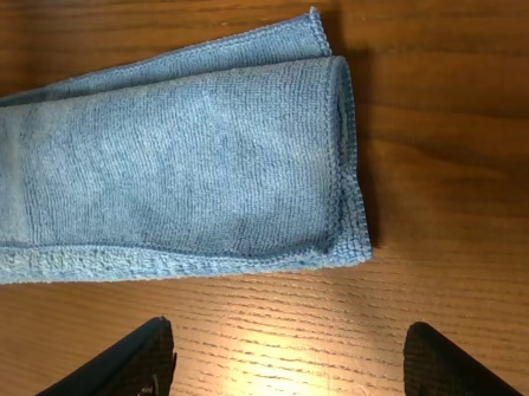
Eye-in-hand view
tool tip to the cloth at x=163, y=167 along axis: 10.2 centimetres
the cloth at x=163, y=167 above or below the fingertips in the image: above
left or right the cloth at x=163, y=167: left
